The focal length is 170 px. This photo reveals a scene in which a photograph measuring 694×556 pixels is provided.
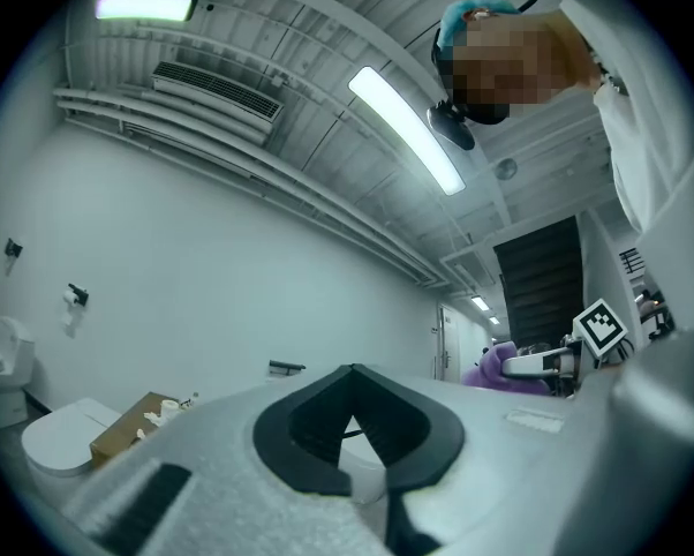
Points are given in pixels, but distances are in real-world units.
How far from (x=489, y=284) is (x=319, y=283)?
3.23 meters

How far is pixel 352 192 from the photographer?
187.2 centimetres

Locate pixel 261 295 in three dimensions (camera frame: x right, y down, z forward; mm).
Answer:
(-733, 151, 1393)

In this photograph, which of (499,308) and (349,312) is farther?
(499,308)

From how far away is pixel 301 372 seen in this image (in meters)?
1.40

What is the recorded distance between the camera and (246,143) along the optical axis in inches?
43.12

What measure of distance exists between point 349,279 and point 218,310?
1.37 meters

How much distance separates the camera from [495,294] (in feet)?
10.02

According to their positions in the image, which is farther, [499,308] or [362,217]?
[499,308]

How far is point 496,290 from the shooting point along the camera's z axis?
289.5 cm

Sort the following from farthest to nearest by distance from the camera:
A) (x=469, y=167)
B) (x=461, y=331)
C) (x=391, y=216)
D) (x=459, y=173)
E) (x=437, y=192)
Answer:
(x=461, y=331) > (x=391, y=216) > (x=437, y=192) > (x=469, y=167) > (x=459, y=173)

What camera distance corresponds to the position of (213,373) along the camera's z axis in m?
1.00

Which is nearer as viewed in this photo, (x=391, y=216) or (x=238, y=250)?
(x=238, y=250)

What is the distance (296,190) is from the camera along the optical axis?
1.49 metres

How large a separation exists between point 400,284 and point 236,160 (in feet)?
8.31

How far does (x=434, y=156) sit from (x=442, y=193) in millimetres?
732

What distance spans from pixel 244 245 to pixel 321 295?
0.87 metres

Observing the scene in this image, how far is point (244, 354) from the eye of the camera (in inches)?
46.48

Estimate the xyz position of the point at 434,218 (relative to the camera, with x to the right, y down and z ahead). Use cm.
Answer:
(109.3, -75.2, 200.7)

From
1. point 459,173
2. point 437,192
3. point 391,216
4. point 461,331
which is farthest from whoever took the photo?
point 461,331

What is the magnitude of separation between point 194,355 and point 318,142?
205.7 centimetres

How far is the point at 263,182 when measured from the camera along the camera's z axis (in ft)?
5.14

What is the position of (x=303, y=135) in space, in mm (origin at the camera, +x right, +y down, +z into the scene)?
(-398, -1321, 1332)
